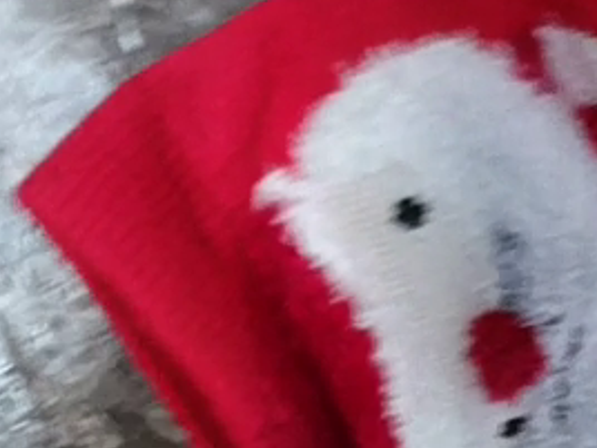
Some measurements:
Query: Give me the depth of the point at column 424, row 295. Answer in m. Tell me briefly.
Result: About 0.080 m.
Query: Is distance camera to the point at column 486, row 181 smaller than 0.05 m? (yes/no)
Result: no
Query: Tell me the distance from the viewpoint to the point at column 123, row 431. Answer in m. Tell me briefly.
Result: 0.087 m or so.
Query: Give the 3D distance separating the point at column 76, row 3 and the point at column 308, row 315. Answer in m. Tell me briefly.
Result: I get 0.042 m.
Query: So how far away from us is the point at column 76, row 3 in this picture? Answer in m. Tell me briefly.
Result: It's 0.079 m away.
